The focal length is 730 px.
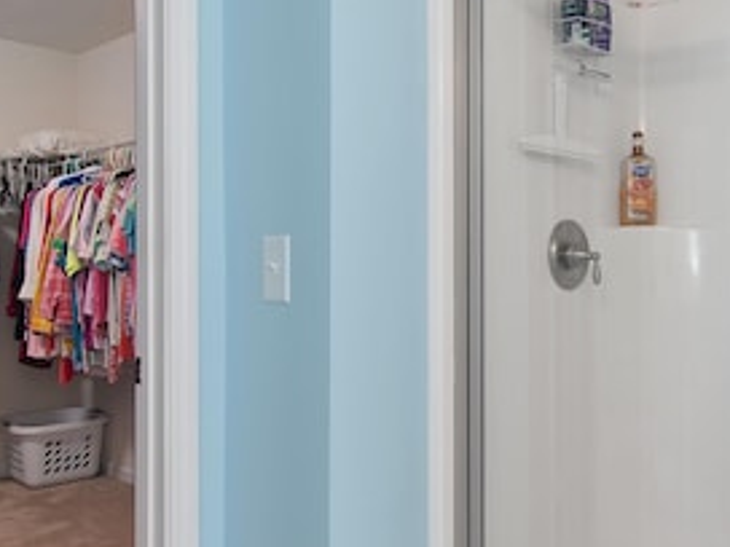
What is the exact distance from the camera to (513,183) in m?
1.63

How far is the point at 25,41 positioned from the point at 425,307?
3962 mm

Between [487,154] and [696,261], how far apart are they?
70cm

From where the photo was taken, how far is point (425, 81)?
1537 mm

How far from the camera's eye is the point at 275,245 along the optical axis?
145cm

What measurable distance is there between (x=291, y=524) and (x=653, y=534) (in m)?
0.98

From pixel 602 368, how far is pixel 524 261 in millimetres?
399

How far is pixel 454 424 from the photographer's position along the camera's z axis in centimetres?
153

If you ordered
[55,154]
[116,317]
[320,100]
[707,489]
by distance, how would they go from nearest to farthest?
[320,100]
[707,489]
[116,317]
[55,154]

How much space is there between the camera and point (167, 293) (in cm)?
151

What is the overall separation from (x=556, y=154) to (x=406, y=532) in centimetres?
95

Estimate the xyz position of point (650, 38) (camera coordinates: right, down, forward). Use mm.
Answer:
(815, -666, 1966)

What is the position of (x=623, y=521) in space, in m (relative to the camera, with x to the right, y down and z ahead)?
(0.68, 0.65, 1.79)

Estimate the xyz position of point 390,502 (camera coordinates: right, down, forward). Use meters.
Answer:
(0.06, 0.45, 1.45)

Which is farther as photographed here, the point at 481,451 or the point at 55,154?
the point at 55,154

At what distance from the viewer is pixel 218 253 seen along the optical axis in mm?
1570

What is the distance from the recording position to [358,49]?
4.58 feet

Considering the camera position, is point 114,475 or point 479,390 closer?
point 479,390

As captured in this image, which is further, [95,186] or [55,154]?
[55,154]

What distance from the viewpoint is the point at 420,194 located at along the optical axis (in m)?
1.53

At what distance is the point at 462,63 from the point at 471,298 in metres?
0.50

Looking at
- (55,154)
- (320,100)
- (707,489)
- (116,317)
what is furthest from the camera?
(55,154)

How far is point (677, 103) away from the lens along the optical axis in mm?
1913
